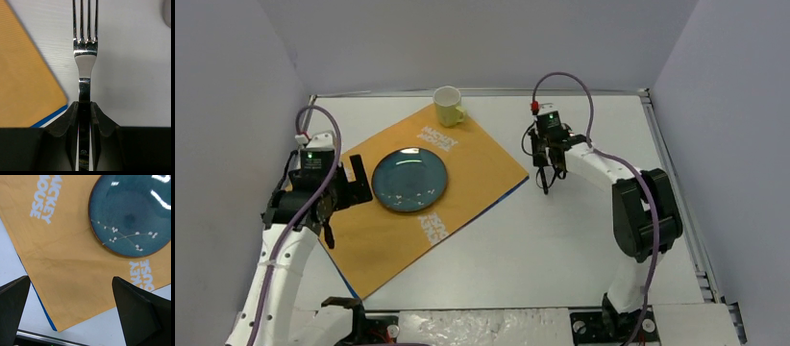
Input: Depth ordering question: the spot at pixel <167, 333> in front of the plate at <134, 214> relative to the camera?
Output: Yes
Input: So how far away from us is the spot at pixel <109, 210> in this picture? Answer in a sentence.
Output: In this image, the depth of the spot at pixel <109, 210> is roughly 32.9 centimeters.
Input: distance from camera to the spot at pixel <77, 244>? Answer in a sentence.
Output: The scene depth at the spot at pixel <77, 244> is 33.4 centimeters.
